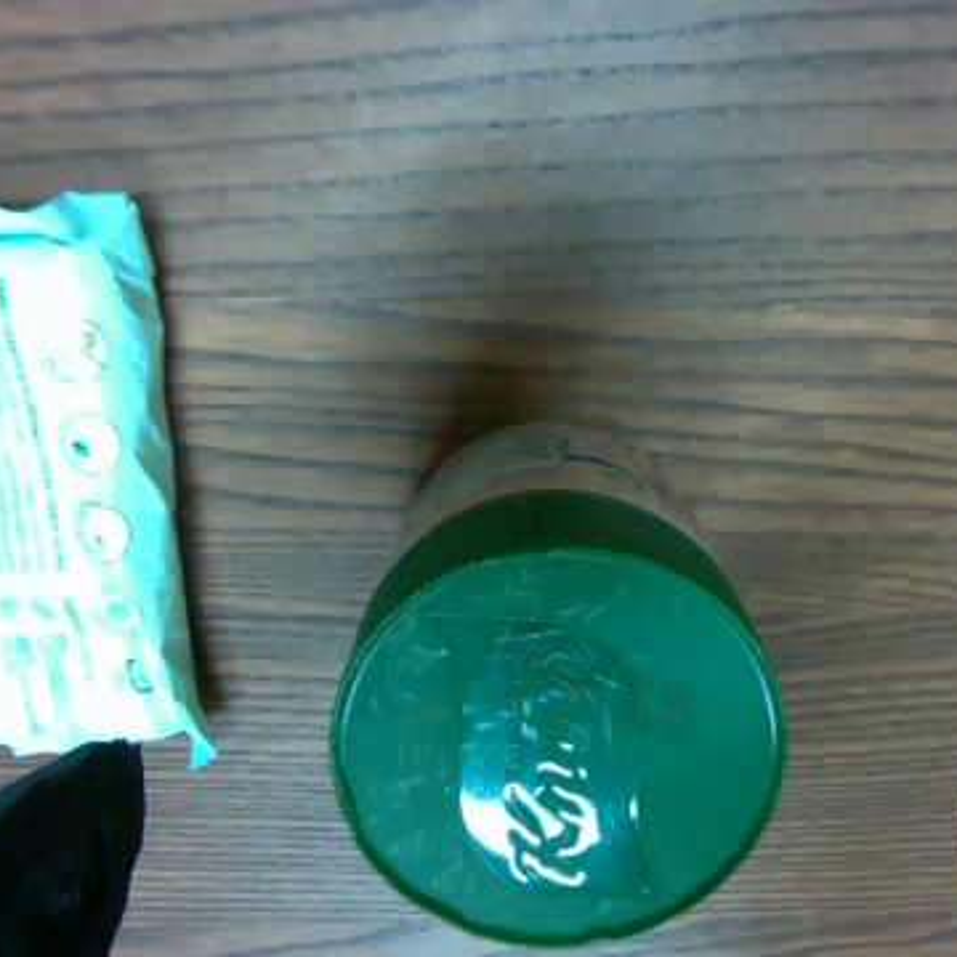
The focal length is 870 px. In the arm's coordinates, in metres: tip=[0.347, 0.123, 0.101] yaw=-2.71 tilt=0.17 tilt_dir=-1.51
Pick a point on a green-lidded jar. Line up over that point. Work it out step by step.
Green-lidded jar: at (559, 729)
Spot straight below the gripper: (552, 713)
Gap right in the image ≈ 0.000 m
Gap up in the image ≈ -0.002 m
Image right, in the arm's axes = (cos(yaw), sin(yaw)) = (cos(-2.71), sin(-2.71)) = (-0.908, -0.418)
Image up, in the arm's axes = (-sin(yaw), cos(yaw)) = (0.418, -0.908)
Move = gap right × image right + gap up × image up = 0.000 × (-0.908, -0.418) + (-0.002) × (0.418, -0.908) = (-0.001, 0.002) m
New position = tip + move = (0.347, 0.123) + (-0.001, 0.002) = (0.346, 0.125) m
Distance to move = √((-0.001)² + 0.002²) = 0.002 m
Already lined up (within 0.02 m)? 0.002 < 0.02, so yes
